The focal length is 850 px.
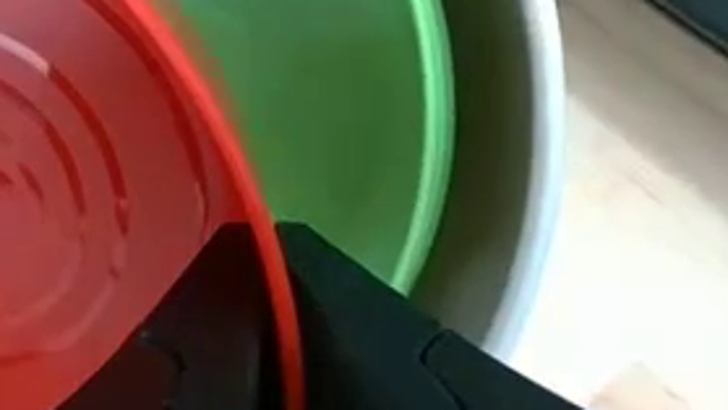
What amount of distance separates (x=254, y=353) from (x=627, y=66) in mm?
124

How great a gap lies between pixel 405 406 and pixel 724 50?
130 millimetres

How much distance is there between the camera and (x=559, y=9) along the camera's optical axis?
0.176 m

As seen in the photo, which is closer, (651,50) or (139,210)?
(139,210)

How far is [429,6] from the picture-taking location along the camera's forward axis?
0.369 feet

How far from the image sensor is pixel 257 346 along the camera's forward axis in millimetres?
74

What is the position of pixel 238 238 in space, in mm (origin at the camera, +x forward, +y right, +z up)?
(98, -15, -4)

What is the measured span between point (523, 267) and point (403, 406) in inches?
1.75

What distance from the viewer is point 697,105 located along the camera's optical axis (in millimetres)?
172

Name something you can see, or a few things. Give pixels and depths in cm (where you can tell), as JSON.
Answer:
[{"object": "white bowl", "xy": [515, 105], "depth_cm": 10.7}, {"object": "green bowl", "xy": [335, 50]}]

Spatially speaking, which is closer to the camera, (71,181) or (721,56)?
(71,181)

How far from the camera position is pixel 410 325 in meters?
0.079

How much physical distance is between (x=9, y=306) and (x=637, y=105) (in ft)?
0.402

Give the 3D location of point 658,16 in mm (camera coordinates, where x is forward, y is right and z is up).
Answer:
(172, 55, 36)

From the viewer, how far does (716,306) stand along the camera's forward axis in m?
0.175

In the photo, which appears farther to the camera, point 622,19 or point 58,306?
point 622,19

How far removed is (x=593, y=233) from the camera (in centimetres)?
17.8

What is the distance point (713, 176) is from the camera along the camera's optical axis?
173 mm
